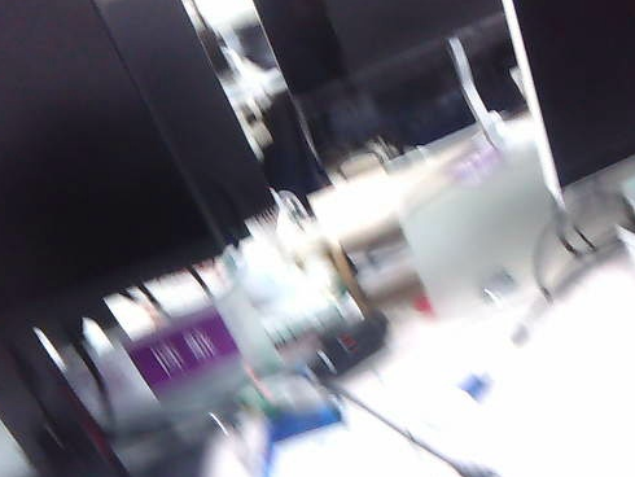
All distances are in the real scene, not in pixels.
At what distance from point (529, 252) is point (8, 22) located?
581 millimetres

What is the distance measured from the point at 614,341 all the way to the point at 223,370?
1.409 feet

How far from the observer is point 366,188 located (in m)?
0.893

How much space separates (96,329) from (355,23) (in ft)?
1.591

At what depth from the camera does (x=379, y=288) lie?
2.508ft

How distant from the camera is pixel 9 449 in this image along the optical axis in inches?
25.39

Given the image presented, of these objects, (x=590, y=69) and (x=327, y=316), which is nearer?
(x=590, y=69)

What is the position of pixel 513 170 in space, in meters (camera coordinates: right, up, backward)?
(0.227, 0.079, -0.676)

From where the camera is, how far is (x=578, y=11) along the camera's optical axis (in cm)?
45.7

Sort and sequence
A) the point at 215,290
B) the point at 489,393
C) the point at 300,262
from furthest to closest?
1. the point at 300,262
2. the point at 215,290
3. the point at 489,393

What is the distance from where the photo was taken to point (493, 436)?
525 millimetres

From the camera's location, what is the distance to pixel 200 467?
637 mm

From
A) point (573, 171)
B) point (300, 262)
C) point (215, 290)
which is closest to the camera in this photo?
point (573, 171)

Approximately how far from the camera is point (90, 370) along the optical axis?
64.4 centimetres

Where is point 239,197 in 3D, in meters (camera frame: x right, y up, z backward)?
(-0.099, 0.052, -0.756)

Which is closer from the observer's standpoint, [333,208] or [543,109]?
[543,109]

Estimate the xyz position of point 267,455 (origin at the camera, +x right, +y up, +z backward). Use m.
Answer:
(-0.051, -0.220, -0.590)

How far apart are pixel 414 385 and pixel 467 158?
30.5cm

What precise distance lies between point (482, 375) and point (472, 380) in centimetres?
2.5

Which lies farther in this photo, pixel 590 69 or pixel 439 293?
pixel 439 293

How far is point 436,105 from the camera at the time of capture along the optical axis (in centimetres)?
83.4

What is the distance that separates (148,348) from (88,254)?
225mm

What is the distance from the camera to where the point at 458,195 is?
2.225 ft
